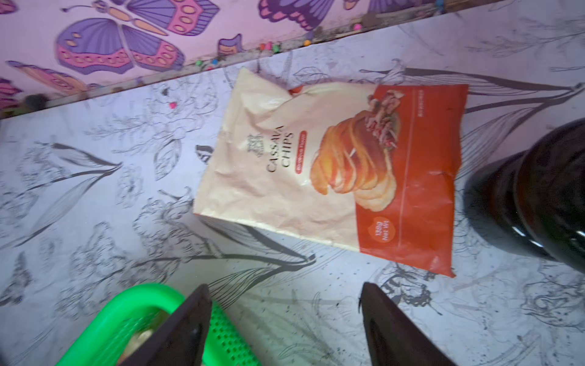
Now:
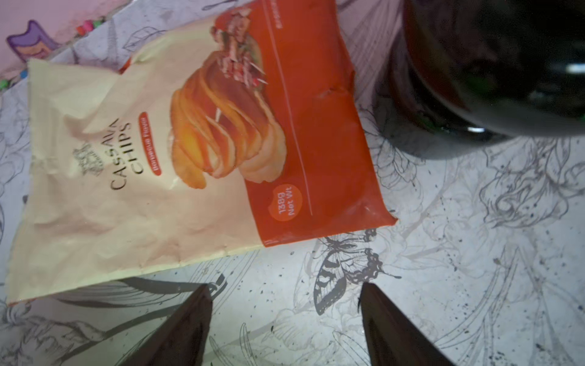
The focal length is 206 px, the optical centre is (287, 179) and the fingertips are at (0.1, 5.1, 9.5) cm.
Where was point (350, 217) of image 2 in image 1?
[423, 259]
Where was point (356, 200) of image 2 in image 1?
[431, 250]
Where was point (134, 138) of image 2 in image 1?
[293, 145]
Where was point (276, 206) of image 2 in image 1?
[374, 229]
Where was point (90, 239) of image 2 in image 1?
[249, 196]
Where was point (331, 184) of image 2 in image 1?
[418, 232]
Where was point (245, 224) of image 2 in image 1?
[350, 231]
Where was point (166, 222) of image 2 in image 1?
[295, 205]
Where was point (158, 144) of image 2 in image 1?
[307, 155]
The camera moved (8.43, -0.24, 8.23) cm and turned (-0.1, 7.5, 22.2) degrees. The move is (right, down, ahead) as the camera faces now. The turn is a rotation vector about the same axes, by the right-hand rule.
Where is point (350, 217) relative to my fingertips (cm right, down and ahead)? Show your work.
In image 1: (423, 259)
Lens distortion: small
Corrected for the turn = (423, 259) rotated by (0.1, -7.5, -22.2) degrees = (405, 204)
Parallax in x = 405 - 350 = 55 px
Pixels from centre = 405 - 287 = 118 px
Depth = (focal length * move right - pixels from centre * move ahead) / parallax = (206 * 8.43 - 118 * 8.23) / 55 = (1736.58 - 971.14) / 55 = 765.44 / 55 = 13.9 cm
Right of the camera: about 4.3 cm
Down from the camera: about 2.4 cm
Offset = (right, down, depth) - fingertips = (4.3, 2.4, 13.9) - (0.1, 5.1, 9.5) = (4.2, -2.7, 4.4) cm
If I closed now, would that point be between the fingertips? no
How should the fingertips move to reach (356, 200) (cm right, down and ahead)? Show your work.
In image 1: (431, 250)
Lens distortion: small
Corrected for the turn = (431, 250) rotated by (0.1, -7.5, -22.2) degrees = (409, 194)
Parallax in x = 409 - 356 = 53 px
Pixels from centre = 409 - 287 = 122 px
Depth = (focal length * move right - pixels from centre * move ahead) / parallax = (206 * 8.43 - 122 * 8.23) / 53 = (1736.58 - 1004.06) / 53 = 732.52 / 53 = 13.8 cm
Right of the camera = (x - centre x) * depth / focal length = (356 - 287) * 13.8 / 206 = 4.6 cm
Down from the camera = (y - centre y) * depth / focal length = (200 - 179) * 13.8 / 206 = 1.4 cm
Offset = (right, down, depth) - fingertips = (4.6, 1.4, 13.8) - (0.1, 5.1, 9.5) = (4.5, -3.7, 4.3) cm
If I closed now, would that point be between the fingertips? no
